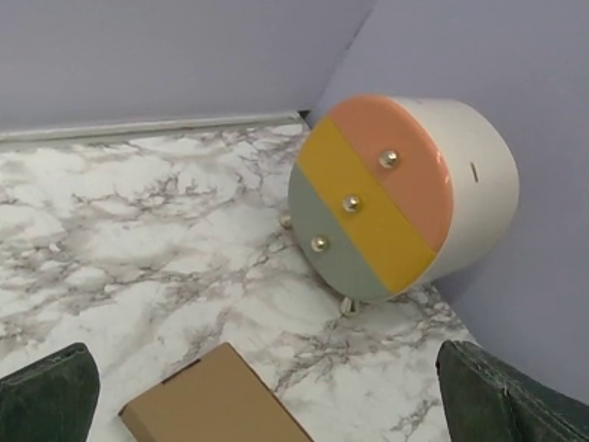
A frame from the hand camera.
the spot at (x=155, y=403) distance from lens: 0.53 m
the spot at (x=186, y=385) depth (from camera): 0.55 m
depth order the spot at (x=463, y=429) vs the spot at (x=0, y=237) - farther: The spot at (x=0, y=237)
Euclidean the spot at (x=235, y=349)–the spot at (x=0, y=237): 0.27 m
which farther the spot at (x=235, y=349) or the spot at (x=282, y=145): The spot at (x=282, y=145)
